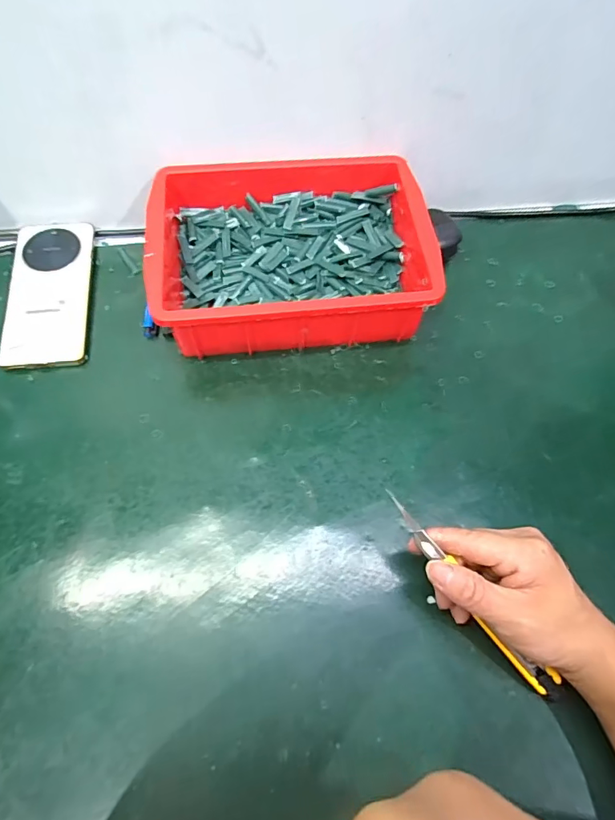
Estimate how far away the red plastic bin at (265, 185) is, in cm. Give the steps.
Edges: (143, 270), (440, 245)
Real span ≈ 28.7 cm
Span in pixels = sqrt((440 - 143)^2 + (270 - 245)^2) = 298 px
Focal length ≈ 450 px
Depth = focal length * real span / span in pixels = 450 * 28.7 / 298 = 43.3 cm
